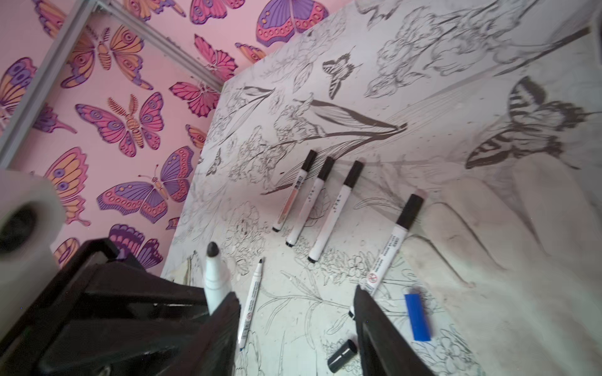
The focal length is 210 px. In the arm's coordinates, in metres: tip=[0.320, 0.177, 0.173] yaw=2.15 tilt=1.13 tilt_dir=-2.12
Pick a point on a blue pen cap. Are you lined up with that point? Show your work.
Blue pen cap: at (421, 331)
Going straight down, the gripper lands at: (408, 306)
Gap right in the picture ~ 0.007 m
Gap up in the picture ~ -0.017 m
Picture right, in the arm's axes = (cos(yaw), sin(yaw)) = (cos(2.15), sin(2.15)) = (-0.547, 0.837)
Picture up, in the arm's axes = (-sin(yaw), cos(yaw)) = (-0.837, -0.547)
Move = gap right * picture right + gap up * picture up = 0.007 * (-0.547, 0.837) + (-0.017) * (-0.837, -0.547) = (0.010, 0.015) m
Target = tip + move = (0.320, 0.177) + (0.010, 0.015) = (0.330, 0.192) m
Length of the move = sqrt(0.010**2 + 0.015**2) = 0.018 m
Lined up (within 0.02 m)? 0.018 < 0.02, so yes
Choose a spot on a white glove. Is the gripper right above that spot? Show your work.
White glove: at (517, 289)
Going straight down, the gripper lands at: (408, 306)
Gap right in the picture ~ 0.078 m
Gap up in the picture ~ 0.011 m
Picture right, in the arm's axes = (cos(yaw), sin(yaw)) = (cos(2.15), sin(2.15)) = (-0.547, 0.837)
Picture up, in the arm's axes = (-sin(yaw), cos(yaw)) = (-0.837, -0.547)
Move = gap right * picture right + gap up * picture up = 0.078 * (-0.547, 0.837) + 0.011 * (-0.837, -0.547) = (-0.052, 0.059) m
Target = tip + move = (0.320, 0.177) + (-0.052, 0.059) = (0.268, 0.236) m
Length of the move = sqrt((-0.052)**2 + 0.059**2) = 0.079 m
Lined up (within 0.02 m)? 0.079 >= 0.02, so no
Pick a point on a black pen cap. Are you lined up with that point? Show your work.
Black pen cap: at (412, 206)
Going straight down, the gripper lands at: (408, 306)
Gap right in the picture ~ 0.025 m
Gap up in the picture ~ 0.084 m
Picture right, in the arm's axes = (cos(yaw), sin(yaw)) = (cos(2.15), sin(2.15)) = (-0.547, 0.837)
Picture up, in the arm's axes = (-sin(yaw), cos(yaw)) = (-0.837, -0.547)
Move = gap right * picture right + gap up * picture up = 0.025 * (-0.547, 0.837) + 0.084 * (-0.837, -0.547) = (-0.084, -0.025) m
Target = tip + move = (0.320, 0.177) + (-0.084, -0.025) = (0.236, 0.152) m
Length of the move = sqrt((-0.084)**2 + (-0.025)**2) = 0.088 m
Lined up (within 0.02 m)? 0.088 >= 0.02, so no
